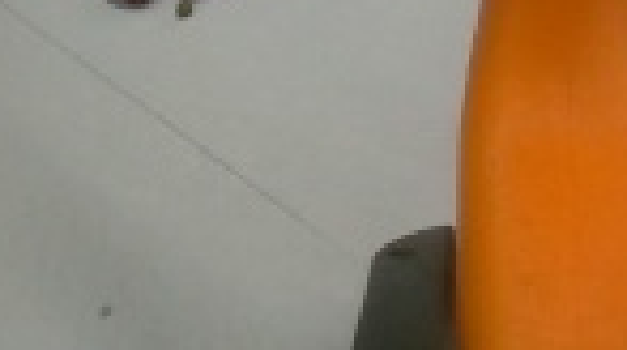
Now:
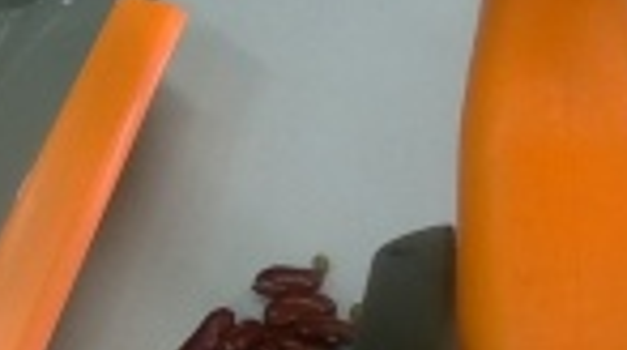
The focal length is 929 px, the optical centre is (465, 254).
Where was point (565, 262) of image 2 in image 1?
moved
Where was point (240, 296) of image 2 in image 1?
out of view
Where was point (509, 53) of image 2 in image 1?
moved
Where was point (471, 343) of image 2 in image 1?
on the gripper
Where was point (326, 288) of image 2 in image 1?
out of view
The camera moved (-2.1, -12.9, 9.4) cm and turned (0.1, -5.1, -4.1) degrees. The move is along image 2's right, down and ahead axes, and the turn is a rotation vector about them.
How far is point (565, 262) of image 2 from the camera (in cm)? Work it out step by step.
In image 1: it moved, so can't triangulate
Estimated depth ≈ 9.2 cm
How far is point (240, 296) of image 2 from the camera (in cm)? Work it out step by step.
In image 1: out of view, so can't triangulate
Estimated depth ≈ 21.3 cm
